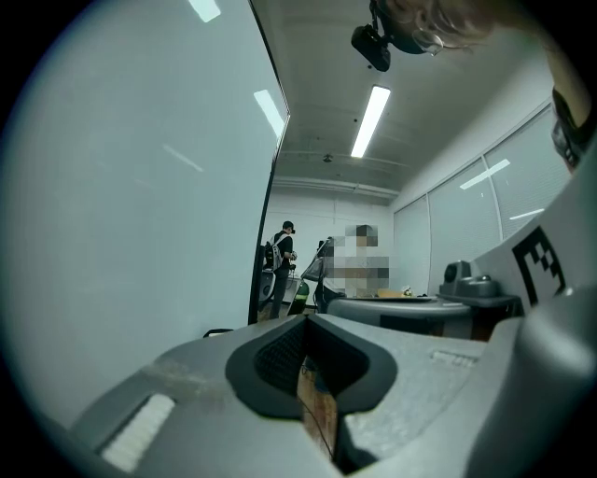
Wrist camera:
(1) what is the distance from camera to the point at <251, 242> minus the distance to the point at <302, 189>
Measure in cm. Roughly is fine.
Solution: -329 cm
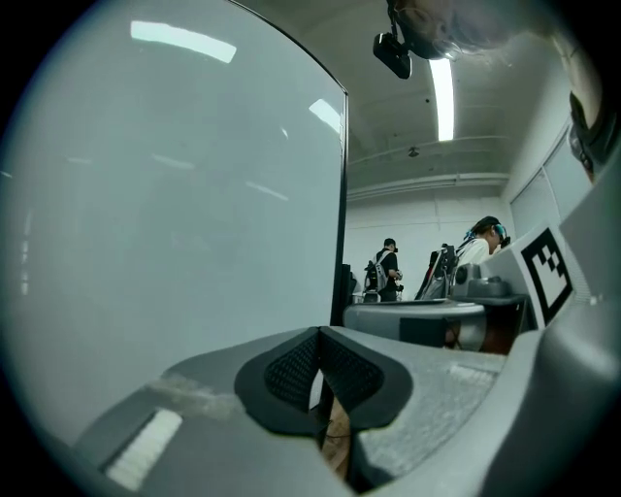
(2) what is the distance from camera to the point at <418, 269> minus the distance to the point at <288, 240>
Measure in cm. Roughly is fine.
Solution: 228 cm
